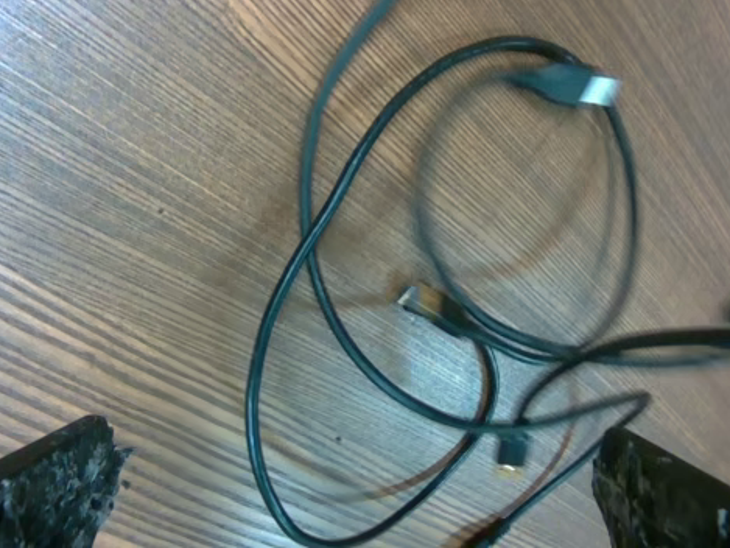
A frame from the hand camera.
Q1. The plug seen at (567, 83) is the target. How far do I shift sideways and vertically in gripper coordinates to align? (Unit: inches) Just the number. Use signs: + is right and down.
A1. [4.3, -1.7]

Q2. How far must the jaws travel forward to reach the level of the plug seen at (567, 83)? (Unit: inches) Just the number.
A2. 8.2

